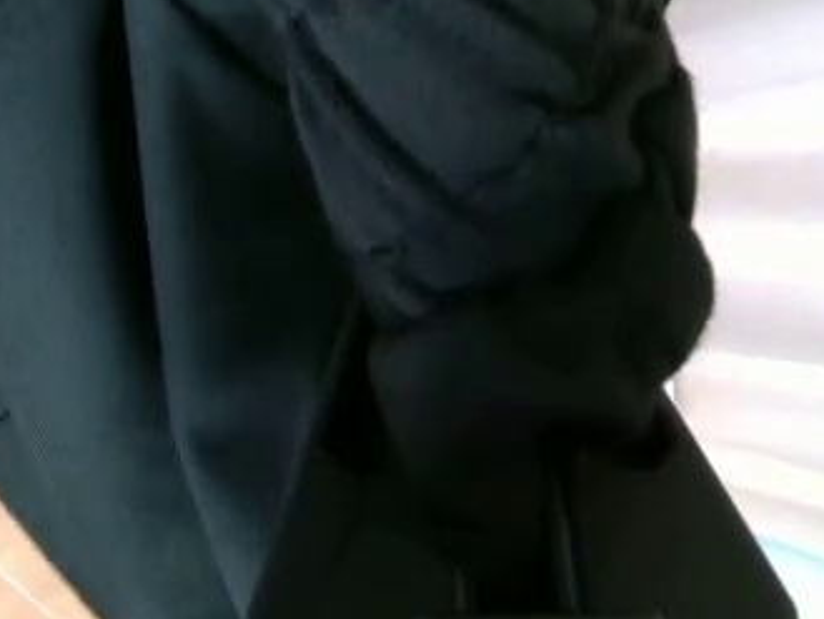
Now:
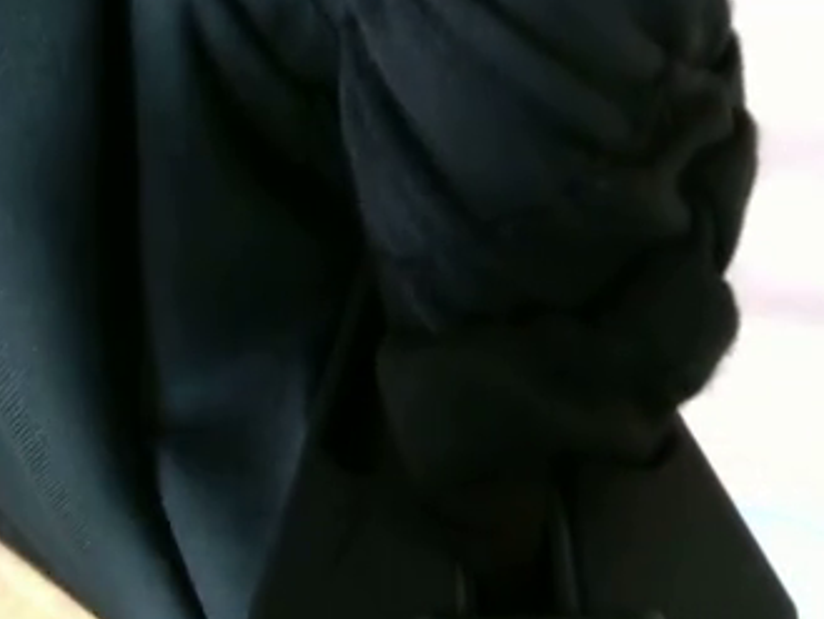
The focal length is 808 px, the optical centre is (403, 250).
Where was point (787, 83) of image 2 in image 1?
[805, 119]
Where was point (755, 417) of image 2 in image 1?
[798, 459]
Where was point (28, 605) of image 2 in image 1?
out of view
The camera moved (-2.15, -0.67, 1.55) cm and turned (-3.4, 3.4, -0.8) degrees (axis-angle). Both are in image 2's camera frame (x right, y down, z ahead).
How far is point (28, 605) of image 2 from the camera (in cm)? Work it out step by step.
Same point in image 1: out of view, so can't triangulate
Depth ~ 101.5 cm
